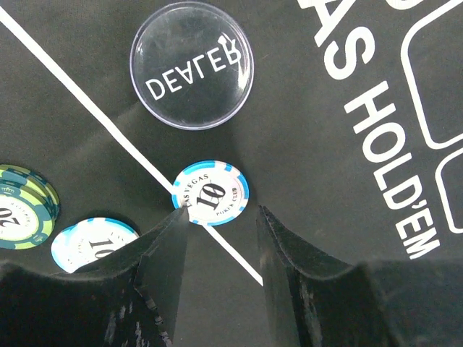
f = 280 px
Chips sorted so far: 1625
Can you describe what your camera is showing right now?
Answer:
My dark gripper fingers are reaching toward a blue-and-white chip on a black poker mat, with other chips to the left and a dealer button above.
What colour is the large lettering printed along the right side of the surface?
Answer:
The large lettering is white.
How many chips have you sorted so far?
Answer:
I have sorted 1625 chips so far.
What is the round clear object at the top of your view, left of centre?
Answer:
A dealer button
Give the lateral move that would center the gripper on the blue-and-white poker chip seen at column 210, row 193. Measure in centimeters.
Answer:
0.6 to the left
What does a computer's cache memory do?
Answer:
It keeps frequently used data close to the processor so it can be reached faster.
